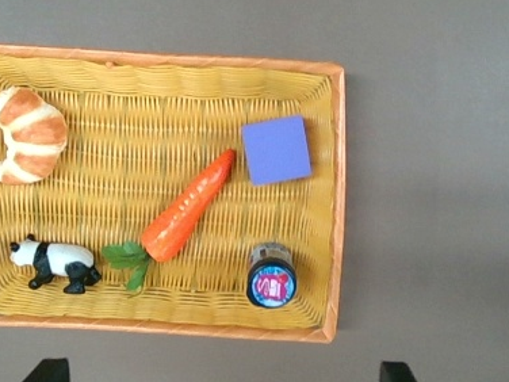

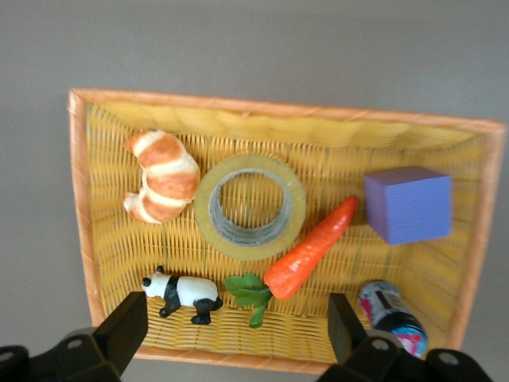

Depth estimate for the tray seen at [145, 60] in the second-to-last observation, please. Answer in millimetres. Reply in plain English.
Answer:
The camera is 510 millimeters from the tray seen at [145, 60] in the second-to-last observation.
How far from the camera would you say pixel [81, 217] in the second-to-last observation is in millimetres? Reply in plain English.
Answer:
The depth is 584 millimeters.
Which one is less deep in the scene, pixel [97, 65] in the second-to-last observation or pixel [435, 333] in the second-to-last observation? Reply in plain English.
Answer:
Pixel [97, 65] in the second-to-last observation is in front.
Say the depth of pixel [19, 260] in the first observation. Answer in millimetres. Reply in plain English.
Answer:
It's about 561 millimeters away.
